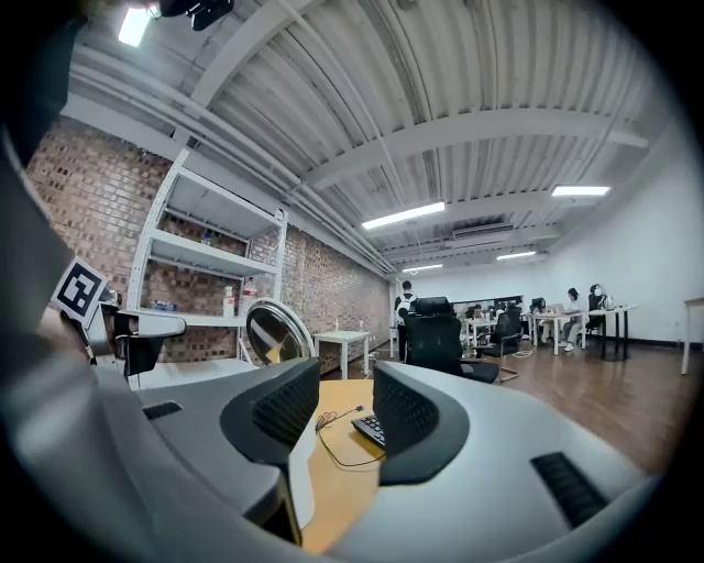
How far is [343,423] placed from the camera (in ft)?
1.27

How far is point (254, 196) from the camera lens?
174.3 centimetres

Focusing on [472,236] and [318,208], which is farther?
[472,236]

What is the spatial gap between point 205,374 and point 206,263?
0.80m

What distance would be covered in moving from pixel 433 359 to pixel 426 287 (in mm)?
3888

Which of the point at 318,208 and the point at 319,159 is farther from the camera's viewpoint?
the point at 318,208

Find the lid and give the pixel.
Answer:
(275,330)

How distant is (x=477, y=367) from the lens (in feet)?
4.23

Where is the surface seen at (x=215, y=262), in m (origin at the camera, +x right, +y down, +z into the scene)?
(-0.939, -0.132, 0.990)

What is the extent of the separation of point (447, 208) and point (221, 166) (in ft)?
11.02

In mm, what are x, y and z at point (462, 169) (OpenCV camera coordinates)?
(1583, -1558, 1831)

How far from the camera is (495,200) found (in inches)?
85.46

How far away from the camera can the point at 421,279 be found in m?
4.97

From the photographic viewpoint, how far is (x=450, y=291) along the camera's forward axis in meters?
4.49

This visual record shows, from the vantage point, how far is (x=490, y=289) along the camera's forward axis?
12.850 ft

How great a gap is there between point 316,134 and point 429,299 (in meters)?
2.13

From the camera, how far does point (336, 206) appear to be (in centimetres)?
279.2

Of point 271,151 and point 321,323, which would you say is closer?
point 271,151
